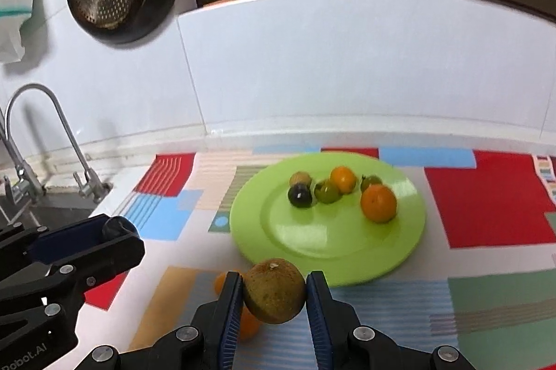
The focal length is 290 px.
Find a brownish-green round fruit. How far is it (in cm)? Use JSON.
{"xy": [274, 291], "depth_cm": 10.7}
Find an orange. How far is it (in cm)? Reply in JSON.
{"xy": [378, 202], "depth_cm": 28.2}
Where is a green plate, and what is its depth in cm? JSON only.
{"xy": [399, 237], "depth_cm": 26.5}
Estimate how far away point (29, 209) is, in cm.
51.5
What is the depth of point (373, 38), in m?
0.315
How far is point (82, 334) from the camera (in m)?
0.234
